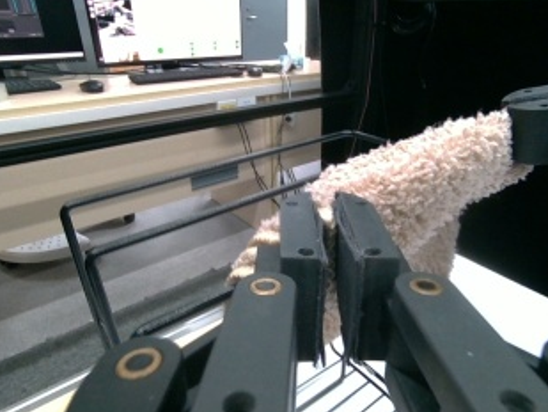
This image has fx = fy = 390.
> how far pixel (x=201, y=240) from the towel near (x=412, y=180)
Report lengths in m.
~1.71 m
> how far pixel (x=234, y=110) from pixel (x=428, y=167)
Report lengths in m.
~1.01 m
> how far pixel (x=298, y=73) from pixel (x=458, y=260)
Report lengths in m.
~1.20 m
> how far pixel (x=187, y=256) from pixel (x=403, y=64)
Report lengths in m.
~1.16 m
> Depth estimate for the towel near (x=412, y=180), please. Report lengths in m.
~0.15 m
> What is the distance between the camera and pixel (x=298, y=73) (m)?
~1.59 m
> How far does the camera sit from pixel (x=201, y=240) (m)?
~1.81 m
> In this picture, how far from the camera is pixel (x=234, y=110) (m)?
~1.11 m
